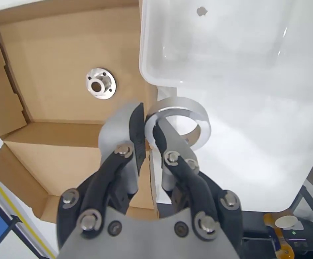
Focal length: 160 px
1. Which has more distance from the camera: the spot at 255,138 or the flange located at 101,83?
The spot at 255,138
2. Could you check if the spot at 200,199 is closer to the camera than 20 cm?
Yep
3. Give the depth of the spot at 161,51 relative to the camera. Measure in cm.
23.7 cm
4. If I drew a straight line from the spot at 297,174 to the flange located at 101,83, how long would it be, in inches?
16.6 in
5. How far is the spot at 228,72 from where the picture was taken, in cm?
24.7 cm
